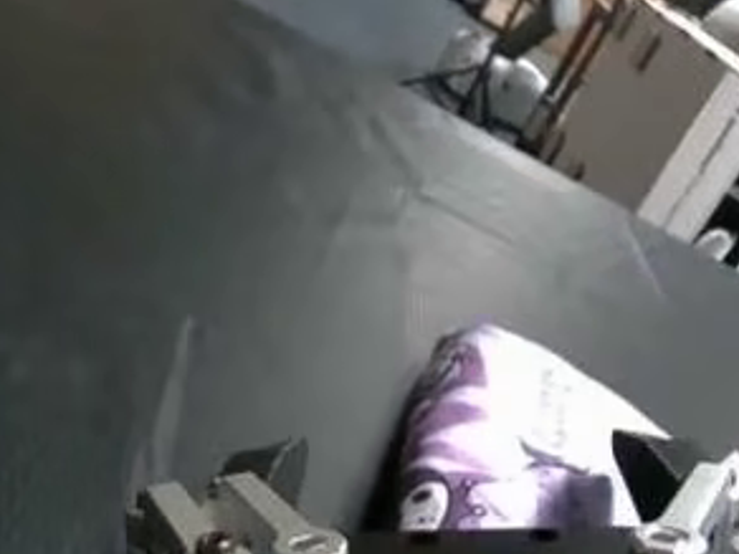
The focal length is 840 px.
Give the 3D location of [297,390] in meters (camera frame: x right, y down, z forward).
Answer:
(-0.022, 0.035, 0.264)

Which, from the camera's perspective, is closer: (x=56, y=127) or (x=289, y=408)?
(x=289, y=408)

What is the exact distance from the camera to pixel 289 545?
166 millimetres

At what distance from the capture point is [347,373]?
0.935ft

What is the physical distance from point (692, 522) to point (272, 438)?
4.64 inches

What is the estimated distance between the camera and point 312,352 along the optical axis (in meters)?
0.284

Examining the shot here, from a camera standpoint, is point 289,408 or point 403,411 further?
point 403,411

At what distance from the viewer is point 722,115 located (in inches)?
48.25

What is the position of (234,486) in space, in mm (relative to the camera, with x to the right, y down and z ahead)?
(-30, 48, 194)

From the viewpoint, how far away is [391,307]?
33.5 centimetres

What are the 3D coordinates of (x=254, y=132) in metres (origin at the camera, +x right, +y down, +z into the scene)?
(-0.056, -0.071, 0.412)

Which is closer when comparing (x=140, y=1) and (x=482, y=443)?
(x=482, y=443)

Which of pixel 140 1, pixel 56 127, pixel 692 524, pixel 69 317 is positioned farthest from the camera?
pixel 140 1

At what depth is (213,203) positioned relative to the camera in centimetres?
33.6

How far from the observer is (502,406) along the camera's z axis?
260 millimetres

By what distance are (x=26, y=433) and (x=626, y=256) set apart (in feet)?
1.311

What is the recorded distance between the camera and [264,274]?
310 mm

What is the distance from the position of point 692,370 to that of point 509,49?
3386 mm

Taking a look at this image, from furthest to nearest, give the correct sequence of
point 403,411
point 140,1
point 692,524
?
point 140,1 > point 403,411 > point 692,524

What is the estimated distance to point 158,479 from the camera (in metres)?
0.210

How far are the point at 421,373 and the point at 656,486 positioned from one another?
11.3 cm

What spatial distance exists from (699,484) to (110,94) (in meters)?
0.294

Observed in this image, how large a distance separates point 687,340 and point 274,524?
0.342 metres
